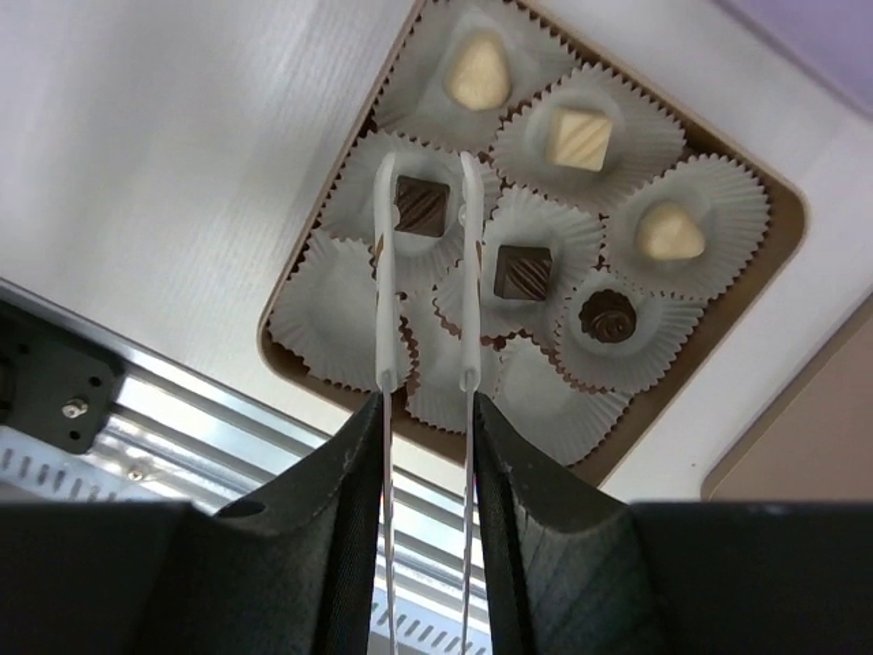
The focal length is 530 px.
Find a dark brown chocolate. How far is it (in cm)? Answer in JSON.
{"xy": [607, 314], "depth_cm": 27.4}
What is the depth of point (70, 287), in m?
0.28
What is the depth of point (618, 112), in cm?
23.7
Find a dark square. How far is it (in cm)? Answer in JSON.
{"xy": [419, 198], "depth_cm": 25.4}
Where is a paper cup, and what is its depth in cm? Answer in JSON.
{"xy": [322, 319], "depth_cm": 28.1}
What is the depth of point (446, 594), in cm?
36.5
